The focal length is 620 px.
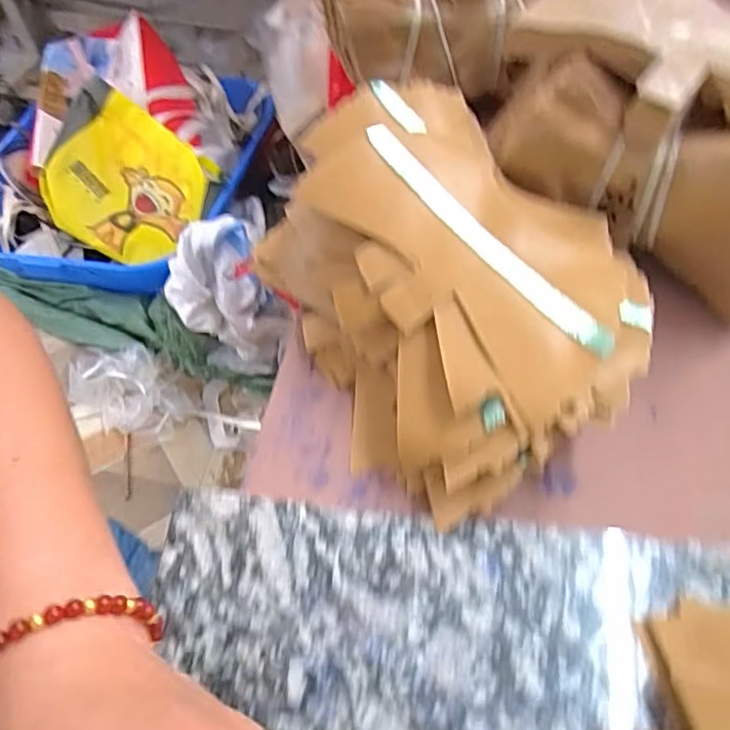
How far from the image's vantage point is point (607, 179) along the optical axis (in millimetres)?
332

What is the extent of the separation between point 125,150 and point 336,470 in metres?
1.081

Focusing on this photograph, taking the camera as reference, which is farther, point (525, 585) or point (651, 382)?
point (651, 382)

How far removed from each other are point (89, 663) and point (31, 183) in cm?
128.5

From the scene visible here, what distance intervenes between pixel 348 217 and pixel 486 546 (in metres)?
0.168

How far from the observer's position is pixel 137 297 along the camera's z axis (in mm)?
1184

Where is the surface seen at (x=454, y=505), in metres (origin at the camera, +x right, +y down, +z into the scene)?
(0.040, 0.063, 0.280)

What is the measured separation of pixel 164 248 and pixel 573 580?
41.85 inches

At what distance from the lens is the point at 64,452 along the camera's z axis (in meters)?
0.255

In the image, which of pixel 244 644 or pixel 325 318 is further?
pixel 325 318

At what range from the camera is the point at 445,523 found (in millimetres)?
282

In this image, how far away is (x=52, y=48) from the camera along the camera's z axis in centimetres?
129.4

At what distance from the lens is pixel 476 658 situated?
254 mm

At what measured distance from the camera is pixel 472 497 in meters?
0.278

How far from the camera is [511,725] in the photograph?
0.240m

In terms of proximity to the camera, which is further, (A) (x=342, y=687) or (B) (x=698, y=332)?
(B) (x=698, y=332)

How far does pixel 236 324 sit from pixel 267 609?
758 millimetres

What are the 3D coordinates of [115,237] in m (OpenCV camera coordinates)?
(-0.470, -0.240, 1.173)

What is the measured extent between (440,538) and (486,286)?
4.64 inches

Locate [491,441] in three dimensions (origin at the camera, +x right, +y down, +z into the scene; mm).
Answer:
(55, 33, 272)

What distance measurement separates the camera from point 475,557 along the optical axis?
276 millimetres

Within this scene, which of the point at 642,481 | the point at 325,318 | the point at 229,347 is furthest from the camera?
the point at 229,347

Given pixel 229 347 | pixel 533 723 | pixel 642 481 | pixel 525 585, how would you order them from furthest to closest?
pixel 229 347 → pixel 642 481 → pixel 525 585 → pixel 533 723
